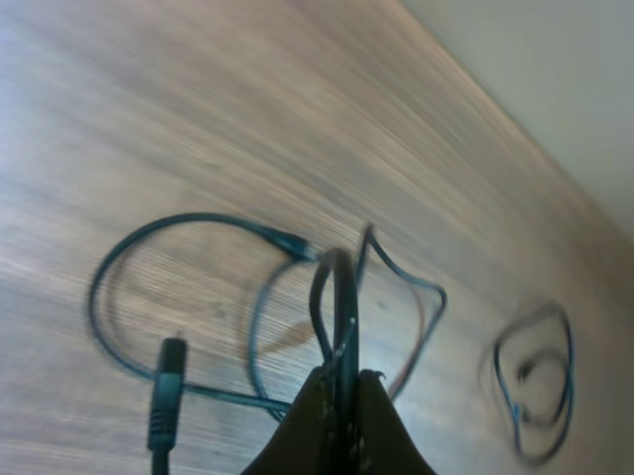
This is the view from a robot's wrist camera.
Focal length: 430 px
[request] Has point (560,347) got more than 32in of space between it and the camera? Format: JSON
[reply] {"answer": false}
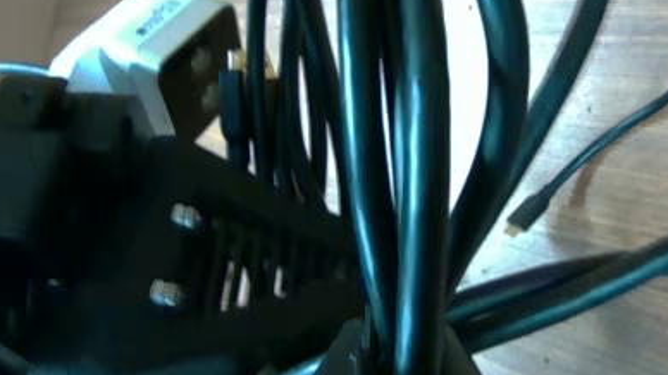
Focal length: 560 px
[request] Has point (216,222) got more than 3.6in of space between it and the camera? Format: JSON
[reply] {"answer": true}
